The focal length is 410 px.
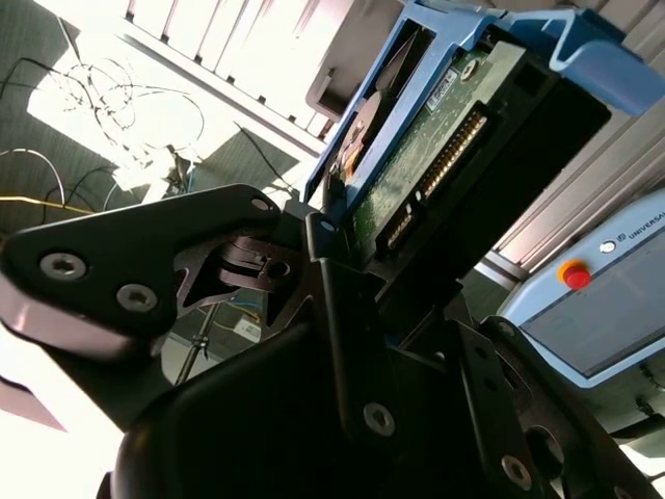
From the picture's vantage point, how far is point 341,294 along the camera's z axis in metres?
0.091

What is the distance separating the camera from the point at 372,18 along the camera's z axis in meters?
0.413

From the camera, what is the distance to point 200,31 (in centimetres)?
43.7

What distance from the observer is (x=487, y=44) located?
109 mm

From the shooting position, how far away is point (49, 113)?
1.358 metres

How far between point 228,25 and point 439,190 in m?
0.418

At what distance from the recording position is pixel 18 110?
4.447 feet

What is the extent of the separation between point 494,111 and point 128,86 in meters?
1.469

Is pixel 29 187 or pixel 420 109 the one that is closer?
pixel 420 109

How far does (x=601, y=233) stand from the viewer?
49.4 cm

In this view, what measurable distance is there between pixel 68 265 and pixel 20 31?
1.601 m

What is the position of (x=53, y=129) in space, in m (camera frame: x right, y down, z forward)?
(-0.947, -0.402, 1.385)

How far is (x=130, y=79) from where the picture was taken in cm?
128.8

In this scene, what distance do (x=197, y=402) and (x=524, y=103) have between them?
8.8 centimetres

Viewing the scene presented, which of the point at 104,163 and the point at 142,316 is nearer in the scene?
the point at 142,316

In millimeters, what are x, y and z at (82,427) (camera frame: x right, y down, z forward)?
(-40, 29, 66)

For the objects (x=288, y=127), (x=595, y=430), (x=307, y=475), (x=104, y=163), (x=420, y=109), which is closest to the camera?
(x=307, y=475)

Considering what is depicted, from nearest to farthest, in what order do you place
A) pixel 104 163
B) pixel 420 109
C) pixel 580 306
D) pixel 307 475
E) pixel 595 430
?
1. pixel 307 475
2. pixel 595 430
3. pixel 420 109
4. pixel 580 306
5. pixel 104 163

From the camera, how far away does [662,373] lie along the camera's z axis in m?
1.837

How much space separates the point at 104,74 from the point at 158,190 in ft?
1.302

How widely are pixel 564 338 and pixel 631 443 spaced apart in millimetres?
2065

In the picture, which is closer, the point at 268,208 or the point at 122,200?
the point at 268,208

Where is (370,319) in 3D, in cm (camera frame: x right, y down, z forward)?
(0.8, 1.6, 8.9)
